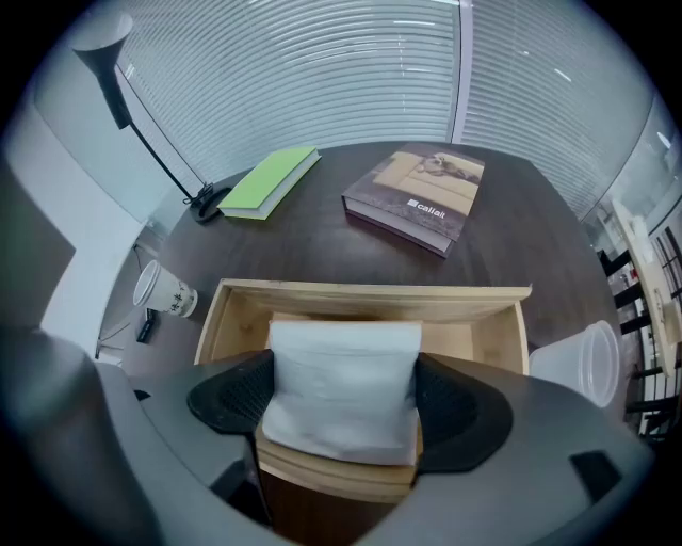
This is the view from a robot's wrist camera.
Query: Point to the dark wooden table.
Result: (320,240)
Query: Given the flat green notebook and the spot at (315,133), return the one farther from the camera.
Result: the spot at (315,133)
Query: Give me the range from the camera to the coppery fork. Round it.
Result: I don't see any coppery fork in this image.
Query: 20 centimetres: is the pale wooden holder at (362,292) farther than that from the camera?
Result: no
